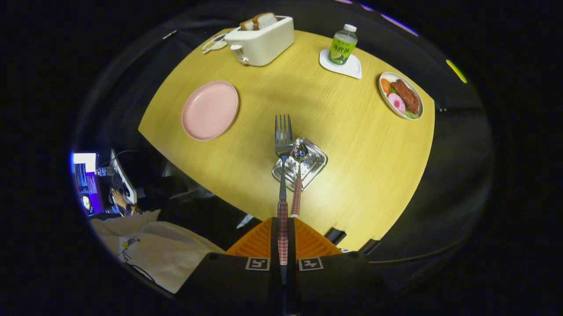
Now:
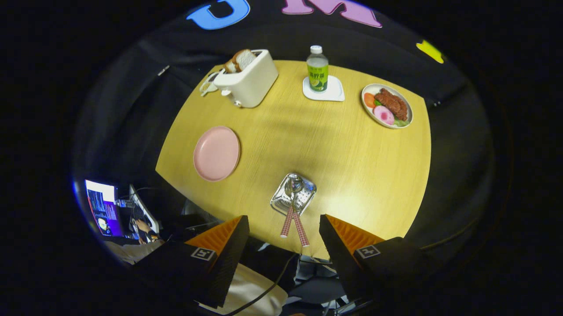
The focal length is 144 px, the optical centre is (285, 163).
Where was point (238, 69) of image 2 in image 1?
[256, 28]
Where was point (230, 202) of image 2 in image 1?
[217, 166]
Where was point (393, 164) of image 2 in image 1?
[396, 151]
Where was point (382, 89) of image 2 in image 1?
[399, 80]
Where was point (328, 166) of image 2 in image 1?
[334, 138]
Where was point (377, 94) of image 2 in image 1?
[394, 83]
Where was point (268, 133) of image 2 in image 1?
[274, 94]
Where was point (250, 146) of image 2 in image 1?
[251, 104]
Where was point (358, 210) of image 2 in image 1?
[356, 190]
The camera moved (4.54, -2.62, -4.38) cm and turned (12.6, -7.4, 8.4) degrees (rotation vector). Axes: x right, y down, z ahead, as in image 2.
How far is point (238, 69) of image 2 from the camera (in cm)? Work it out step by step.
Match in image 1: (256, 28)
Lens distortion: too large to triangulate
Depth ≈ 33.4 cm
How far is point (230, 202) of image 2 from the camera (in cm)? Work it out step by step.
Match in image 1: (217, 166)
Lens distortion: too large to triangulate
Depth ≈ 43.1 cm
